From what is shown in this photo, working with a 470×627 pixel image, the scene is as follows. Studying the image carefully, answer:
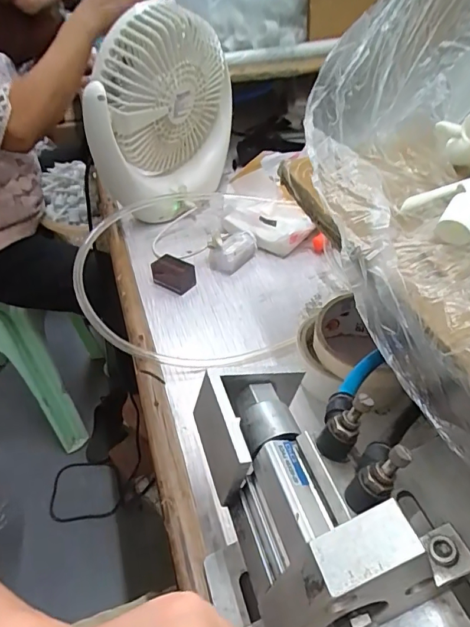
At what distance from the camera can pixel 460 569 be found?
19.3 cm

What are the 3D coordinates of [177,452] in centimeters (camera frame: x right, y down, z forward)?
(-3.9, 9.5, 31.2)

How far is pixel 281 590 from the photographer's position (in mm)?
179

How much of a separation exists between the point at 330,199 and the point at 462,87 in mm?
121

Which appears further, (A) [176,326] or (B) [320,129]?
(A) [176,326]

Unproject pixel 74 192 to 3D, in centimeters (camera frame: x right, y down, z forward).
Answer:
(-33.5, -25.3, 95.8)

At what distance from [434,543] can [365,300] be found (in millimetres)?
109

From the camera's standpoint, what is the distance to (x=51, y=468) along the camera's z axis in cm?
110.5

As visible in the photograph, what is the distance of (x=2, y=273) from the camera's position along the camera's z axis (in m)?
0.827

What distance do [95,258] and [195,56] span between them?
0.501 metres

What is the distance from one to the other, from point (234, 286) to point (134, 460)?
0.778 meters

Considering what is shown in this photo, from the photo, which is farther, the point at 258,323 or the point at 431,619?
the point at 258,323

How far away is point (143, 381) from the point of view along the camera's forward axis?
1.184ft

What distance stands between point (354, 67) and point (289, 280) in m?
0.228

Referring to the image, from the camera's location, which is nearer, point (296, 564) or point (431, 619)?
point (296, 564)

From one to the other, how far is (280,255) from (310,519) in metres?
0.344

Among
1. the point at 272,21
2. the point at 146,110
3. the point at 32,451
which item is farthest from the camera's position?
the point at 32,451

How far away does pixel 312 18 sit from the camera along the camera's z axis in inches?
24.23

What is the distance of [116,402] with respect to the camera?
1138 millimetres

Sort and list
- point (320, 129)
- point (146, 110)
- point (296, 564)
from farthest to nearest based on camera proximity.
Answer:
point (146, 110) → point (320, 129) → point (296, 564)

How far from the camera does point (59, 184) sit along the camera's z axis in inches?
37.61

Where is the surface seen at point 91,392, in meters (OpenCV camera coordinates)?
(-0.445, 0.244, 1.419)

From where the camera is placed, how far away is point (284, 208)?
1.637 feet
